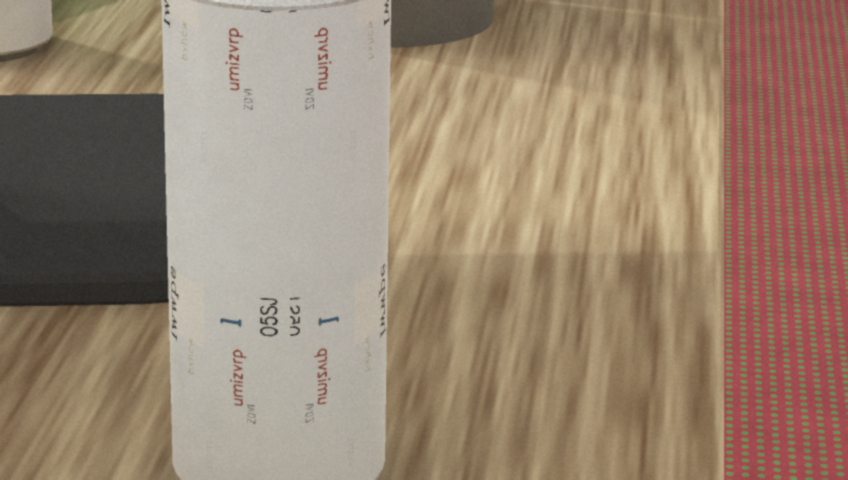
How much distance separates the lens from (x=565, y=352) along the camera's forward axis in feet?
2.205

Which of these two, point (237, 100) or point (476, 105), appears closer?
point (237, 100)

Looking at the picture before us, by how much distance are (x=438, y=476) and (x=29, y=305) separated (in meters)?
0.157

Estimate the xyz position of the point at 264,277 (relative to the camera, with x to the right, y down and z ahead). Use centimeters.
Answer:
(-3.7, 0.9, 55.1)

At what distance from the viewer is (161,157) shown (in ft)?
2.580

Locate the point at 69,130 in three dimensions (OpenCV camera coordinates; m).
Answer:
(-0.120, -0.037, 0.810)

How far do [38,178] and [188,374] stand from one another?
213mm

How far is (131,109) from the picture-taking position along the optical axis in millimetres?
831

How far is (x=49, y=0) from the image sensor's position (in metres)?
0.922

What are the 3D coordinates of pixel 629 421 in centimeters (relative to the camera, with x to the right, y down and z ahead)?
(5.4, 4.8, 63.2)

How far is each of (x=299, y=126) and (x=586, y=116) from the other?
1.109ft

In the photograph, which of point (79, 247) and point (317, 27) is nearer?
point (317, 27)

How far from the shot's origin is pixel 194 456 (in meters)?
0.578

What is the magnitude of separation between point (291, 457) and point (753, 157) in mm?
2760

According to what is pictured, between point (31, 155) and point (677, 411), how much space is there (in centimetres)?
25.7

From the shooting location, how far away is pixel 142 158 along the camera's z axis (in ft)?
2.576

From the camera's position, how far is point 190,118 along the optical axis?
1.787 ft

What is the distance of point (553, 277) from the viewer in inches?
28.46

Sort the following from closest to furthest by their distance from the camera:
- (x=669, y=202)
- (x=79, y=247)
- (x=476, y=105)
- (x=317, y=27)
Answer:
1. (x=317, y=27)
2. (x=79, y=247)
3. (x=669, y=202)
4. (x=476, y=105)

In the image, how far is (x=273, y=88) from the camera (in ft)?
1.751

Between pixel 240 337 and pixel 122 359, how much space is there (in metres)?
0.113

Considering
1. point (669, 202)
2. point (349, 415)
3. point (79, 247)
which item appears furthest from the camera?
point (669, 202)

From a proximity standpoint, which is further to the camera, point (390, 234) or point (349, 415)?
point (390, 234)
